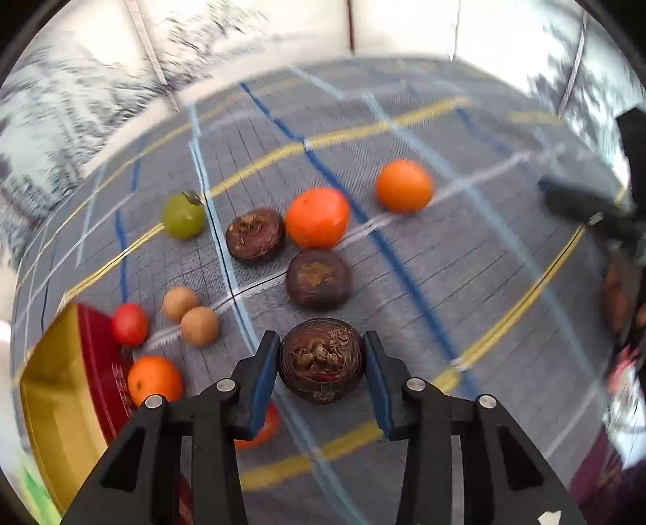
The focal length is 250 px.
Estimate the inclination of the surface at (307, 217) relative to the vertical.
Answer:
73°
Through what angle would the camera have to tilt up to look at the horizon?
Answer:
60°
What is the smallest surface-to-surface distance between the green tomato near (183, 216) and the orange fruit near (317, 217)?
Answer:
7.1cm
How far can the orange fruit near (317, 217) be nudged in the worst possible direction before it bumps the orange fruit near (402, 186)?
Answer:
3.0cm
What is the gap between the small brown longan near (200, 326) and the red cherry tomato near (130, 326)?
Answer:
3.8cm
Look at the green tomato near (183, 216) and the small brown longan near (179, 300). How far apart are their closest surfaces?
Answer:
4.5cm
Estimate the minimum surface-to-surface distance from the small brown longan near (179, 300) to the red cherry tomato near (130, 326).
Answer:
2.2cm
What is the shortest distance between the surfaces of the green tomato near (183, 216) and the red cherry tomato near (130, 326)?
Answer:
5.8cm
